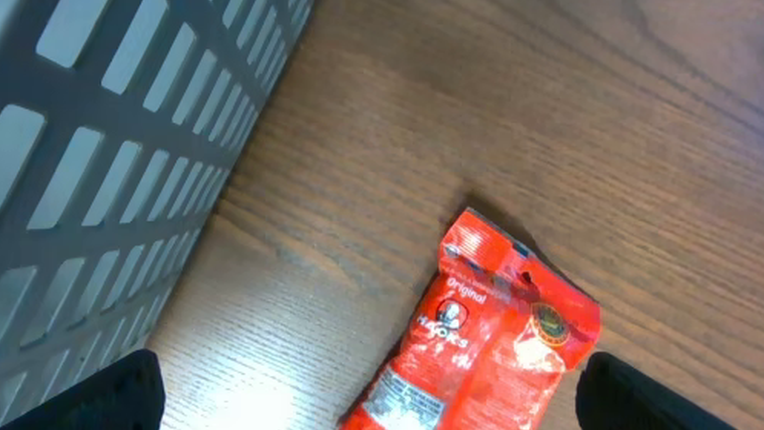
The red snack packet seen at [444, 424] lies roughly 21.9 centimeters from the fingertips.
